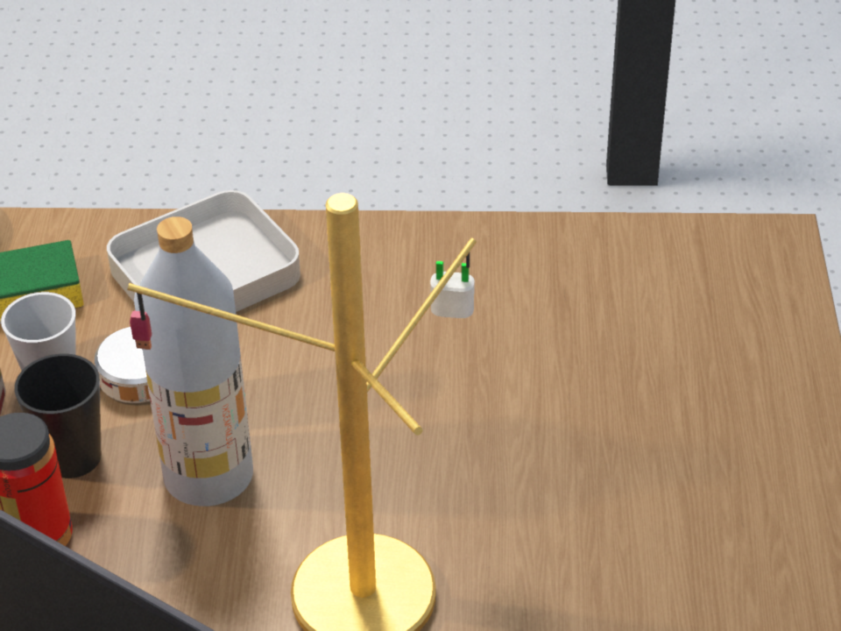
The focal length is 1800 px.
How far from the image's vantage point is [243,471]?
1.73m

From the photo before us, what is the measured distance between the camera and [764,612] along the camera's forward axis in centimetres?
162.5

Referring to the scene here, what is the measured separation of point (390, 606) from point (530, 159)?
1700 millimetres

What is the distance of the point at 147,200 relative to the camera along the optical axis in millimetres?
3142

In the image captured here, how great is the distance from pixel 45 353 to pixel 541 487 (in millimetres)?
509

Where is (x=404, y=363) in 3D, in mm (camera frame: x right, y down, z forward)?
(-17, 49, 1866)

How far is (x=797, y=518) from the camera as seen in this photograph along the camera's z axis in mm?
1705

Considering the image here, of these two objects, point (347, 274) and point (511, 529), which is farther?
point (511, 529)

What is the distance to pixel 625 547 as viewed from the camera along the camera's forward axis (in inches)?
66.23

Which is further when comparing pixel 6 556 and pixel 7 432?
pixel 7 432

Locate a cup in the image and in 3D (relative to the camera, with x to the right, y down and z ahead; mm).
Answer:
(39,327), at (-391, 12, 1851)

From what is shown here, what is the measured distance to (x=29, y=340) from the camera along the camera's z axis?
1.78 meters

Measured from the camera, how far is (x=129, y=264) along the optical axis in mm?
1982

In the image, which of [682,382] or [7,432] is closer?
[7,432]

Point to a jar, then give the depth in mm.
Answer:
(32, 477), 1602 mm

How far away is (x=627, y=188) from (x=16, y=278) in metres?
1.48

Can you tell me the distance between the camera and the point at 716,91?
3355mm

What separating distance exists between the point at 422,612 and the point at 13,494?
14.98 inches

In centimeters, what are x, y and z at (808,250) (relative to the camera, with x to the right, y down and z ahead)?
(42.8, -7.2, 198.8)
